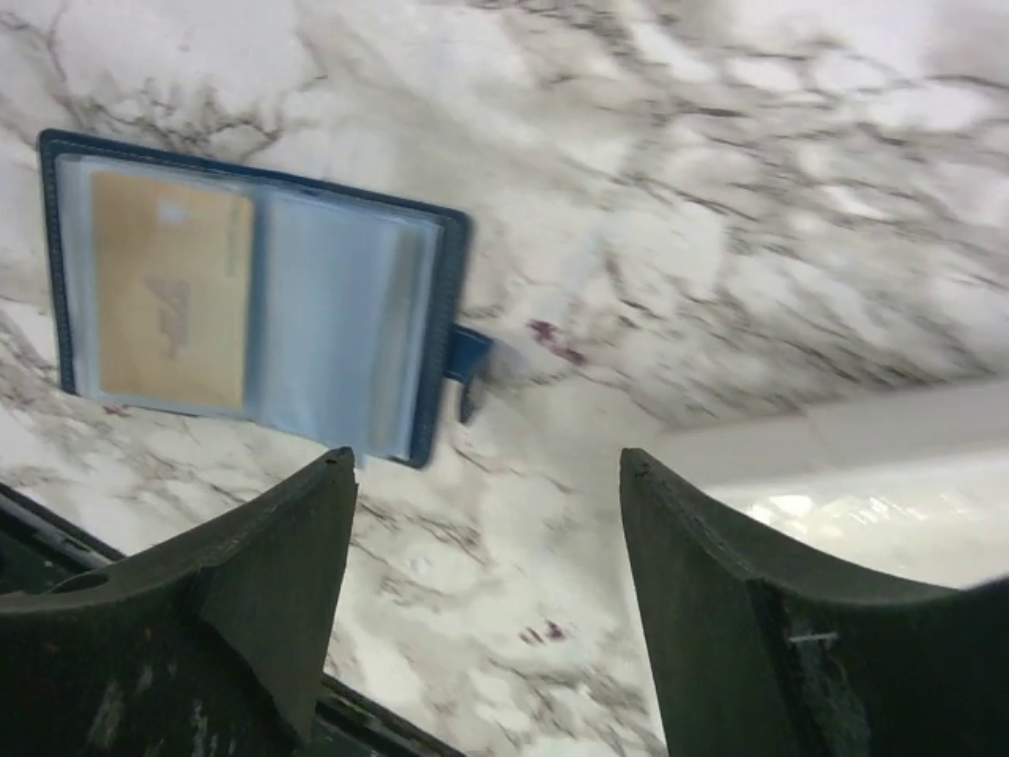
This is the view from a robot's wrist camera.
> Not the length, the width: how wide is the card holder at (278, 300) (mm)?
It measures about 100 mm.
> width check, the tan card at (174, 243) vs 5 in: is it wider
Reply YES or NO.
NO
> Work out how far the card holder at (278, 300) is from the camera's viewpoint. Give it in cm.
Approximately 23.4 cm.
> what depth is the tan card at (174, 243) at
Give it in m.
Looks like 0.224 m.
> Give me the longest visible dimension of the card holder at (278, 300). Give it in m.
I'd guess 0.169 m.
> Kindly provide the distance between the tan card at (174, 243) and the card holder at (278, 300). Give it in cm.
I get 4.1 cm.
